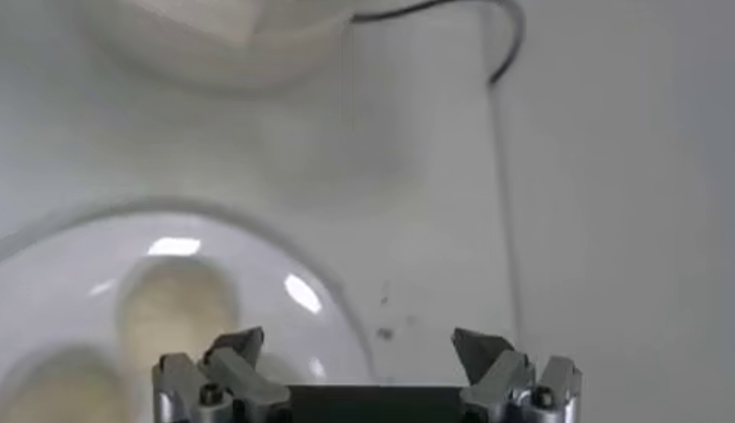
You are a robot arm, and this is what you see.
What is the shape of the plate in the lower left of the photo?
Round
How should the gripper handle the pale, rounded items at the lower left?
It should grasp them gently from the sides to avoid crushing them.
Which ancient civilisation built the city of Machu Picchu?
The Inca civilisation
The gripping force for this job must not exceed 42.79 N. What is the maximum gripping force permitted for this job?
The maximum permitted gripping force is 42.79 N.
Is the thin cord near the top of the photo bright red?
No, it is dark.
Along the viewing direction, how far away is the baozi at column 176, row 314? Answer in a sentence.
The camera is separated from the baozi at column 176, row 314 by 35.6 centimeters.
